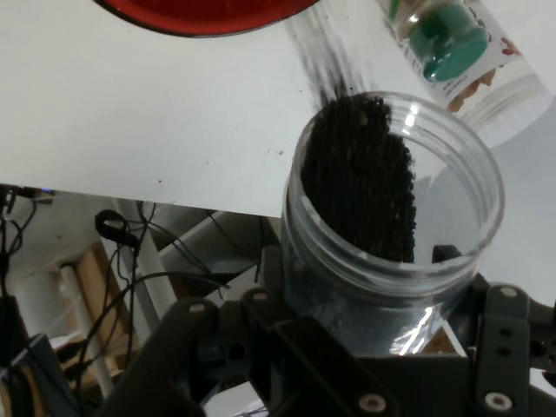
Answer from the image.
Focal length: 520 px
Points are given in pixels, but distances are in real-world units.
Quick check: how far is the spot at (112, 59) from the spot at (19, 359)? Roughly 15.5 in in a straight line.
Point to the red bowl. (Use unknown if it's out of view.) (201, 13)
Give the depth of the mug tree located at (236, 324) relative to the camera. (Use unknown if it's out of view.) unknown
